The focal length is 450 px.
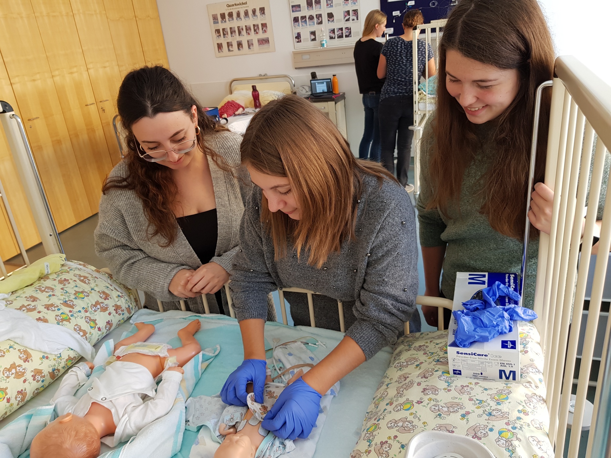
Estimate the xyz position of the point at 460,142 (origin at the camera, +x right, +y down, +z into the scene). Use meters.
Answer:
(0.41, -0.23, 1.18)

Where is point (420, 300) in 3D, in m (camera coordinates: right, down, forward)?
(0.35, 0.21, 1.34)

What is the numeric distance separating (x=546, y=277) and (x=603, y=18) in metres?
4.17

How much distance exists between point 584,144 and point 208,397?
113 cm

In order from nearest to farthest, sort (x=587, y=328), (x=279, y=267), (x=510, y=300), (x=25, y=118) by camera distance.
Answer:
(x=587, y=328), (x=510, y=300), (x=279, y=267), (x=25, y=118)

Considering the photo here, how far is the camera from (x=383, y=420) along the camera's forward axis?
1.02 m

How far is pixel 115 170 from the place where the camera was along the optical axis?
5.49 ft

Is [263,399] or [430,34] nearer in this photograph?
[263,399]

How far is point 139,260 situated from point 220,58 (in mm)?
4713

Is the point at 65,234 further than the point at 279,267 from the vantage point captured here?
Yes

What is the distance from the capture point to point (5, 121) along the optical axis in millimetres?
1770

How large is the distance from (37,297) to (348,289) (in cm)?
116

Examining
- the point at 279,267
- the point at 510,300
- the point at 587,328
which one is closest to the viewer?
the point at 587,328

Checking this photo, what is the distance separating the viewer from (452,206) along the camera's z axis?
124 centimetres

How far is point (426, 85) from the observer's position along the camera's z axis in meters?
3.61

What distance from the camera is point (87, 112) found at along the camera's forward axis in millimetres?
4594

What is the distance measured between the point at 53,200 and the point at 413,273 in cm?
404

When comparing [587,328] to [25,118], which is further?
[25,118]

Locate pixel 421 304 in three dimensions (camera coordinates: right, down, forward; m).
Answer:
(0.35, 0.23, 1.35)

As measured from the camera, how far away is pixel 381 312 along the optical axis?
1.16m

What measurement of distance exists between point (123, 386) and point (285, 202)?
75 cm

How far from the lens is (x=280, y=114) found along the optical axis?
3.50ft

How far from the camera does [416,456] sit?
67 centimetres
